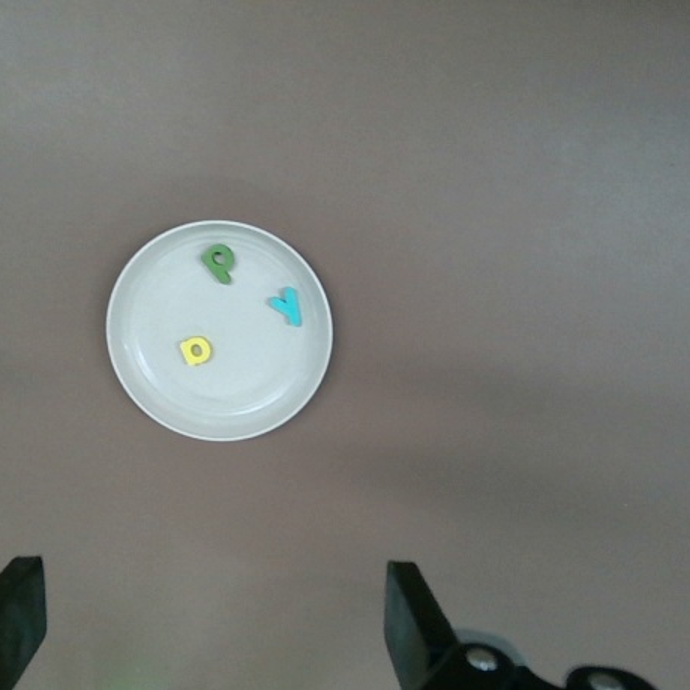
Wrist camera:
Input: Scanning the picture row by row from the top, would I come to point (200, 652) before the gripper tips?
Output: no
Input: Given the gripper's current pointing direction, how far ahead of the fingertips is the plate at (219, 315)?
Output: around 37.5 centimeters
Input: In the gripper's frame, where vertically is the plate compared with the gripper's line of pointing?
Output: up: 5.9 centimeters
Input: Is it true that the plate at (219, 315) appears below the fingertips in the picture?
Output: no
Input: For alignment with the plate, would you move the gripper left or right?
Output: left
